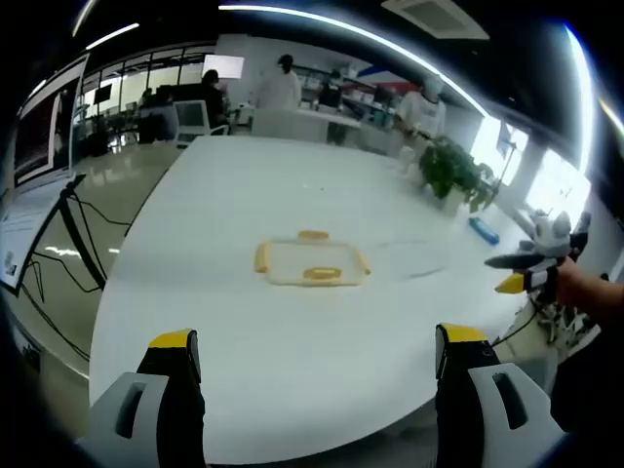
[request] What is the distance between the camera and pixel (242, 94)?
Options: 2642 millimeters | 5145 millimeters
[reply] 2642 millimeters
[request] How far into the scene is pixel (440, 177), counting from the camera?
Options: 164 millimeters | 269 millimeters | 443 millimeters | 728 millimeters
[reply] 728 millimeters
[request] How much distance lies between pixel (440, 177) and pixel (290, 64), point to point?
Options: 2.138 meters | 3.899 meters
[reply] 2.138 meters
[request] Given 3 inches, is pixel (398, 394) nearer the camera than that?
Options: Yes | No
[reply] No
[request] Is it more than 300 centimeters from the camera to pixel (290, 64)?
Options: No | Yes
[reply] No
